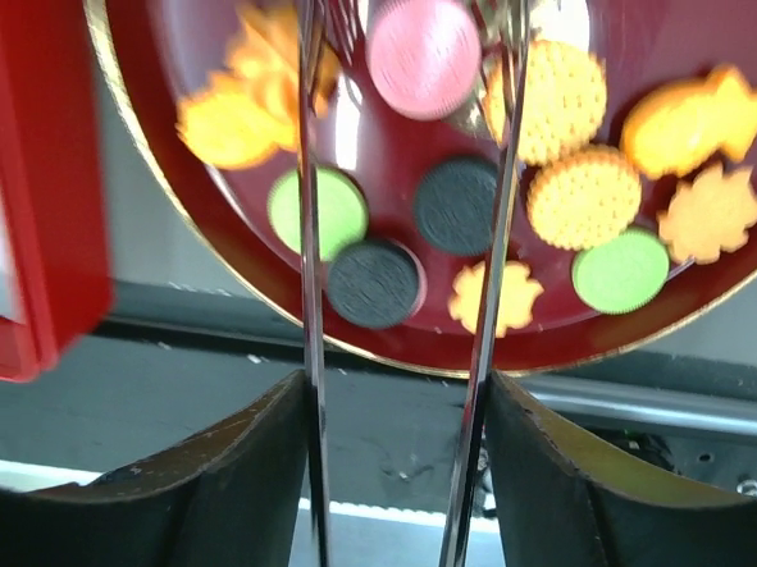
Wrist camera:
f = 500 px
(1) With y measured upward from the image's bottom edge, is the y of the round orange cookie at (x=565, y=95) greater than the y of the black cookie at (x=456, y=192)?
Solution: Yes.
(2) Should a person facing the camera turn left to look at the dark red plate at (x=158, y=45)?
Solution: No.
